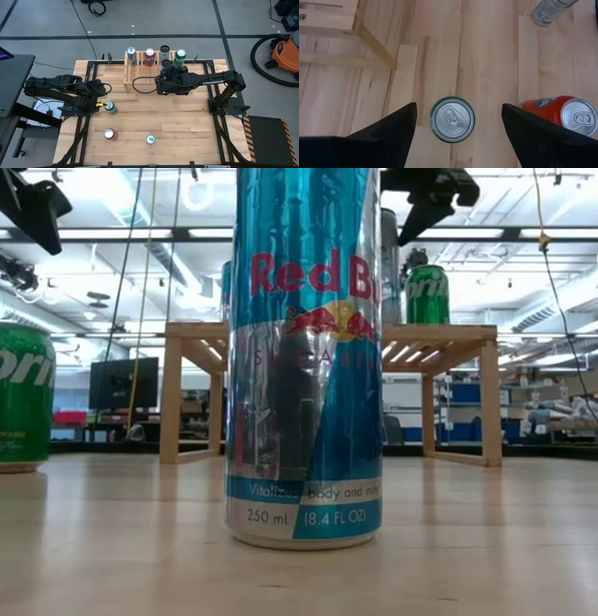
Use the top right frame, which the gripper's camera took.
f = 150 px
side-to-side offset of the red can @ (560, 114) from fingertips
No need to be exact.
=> right by 14 centimetres
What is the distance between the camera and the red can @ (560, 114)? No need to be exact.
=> 21 centimetres
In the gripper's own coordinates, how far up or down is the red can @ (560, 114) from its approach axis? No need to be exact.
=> down by 5 centimetres
